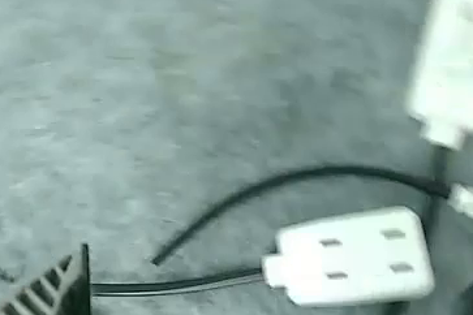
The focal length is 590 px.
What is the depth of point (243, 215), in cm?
24.3
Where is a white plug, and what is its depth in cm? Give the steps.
Location: (368, 255)
Endpoints: (265, 274), (426, 249)
Apparent size = √((426 − 265)² + (274 − 249)²) = 163 px
Real size ≈ 5.7 cm
Distance = focal length × real size ÷ apparent size = 590 × 5.7 ÷ 163 = 20.6 cm
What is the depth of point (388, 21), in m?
0.241
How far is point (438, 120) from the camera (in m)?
0.216
